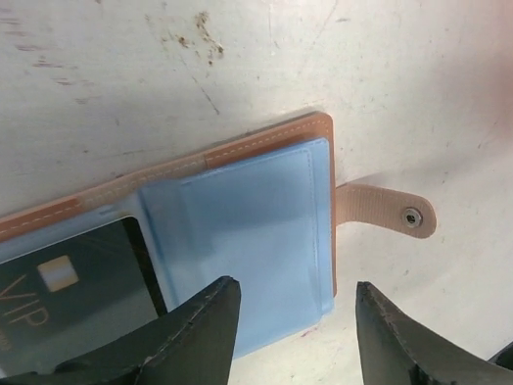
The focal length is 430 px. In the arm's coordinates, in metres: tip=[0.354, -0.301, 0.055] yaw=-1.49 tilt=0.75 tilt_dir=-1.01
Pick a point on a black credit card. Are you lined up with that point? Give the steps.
Black credit card: pixel (45, 306)
Going straight down, the gripper lands at: (242, 245)
Gap right in the image ≈ -0.071 m
Gap up in the image ≈ 0.006 m (measured parallel to the ground, though from here the point appears below the landing spot)
Image right, in the arm's axes = (cos(yaw), sin(yaw)) = (cos(-1.49), sin(-1.49)) = (0.081, -0.997)
Image up, in the arm's axes = (-sin(yaw), cos(yaw)) = (0.997, 0.081)
Move = gap right · image right + gap up · image up = -0.071 · (0.081, -0.997) + 0.006 · (0.997, 0.081) = (0.000, 0.071) m
New position = tip + move = (0.354, -0.301) + (0.000, 0.071) = (0.354, -0.230) m
Length of the move = √(0.000² + 0.071²) = 0.071 m
Lined up (within 0.02 m)? 0.071 ≥ 0.02, so no
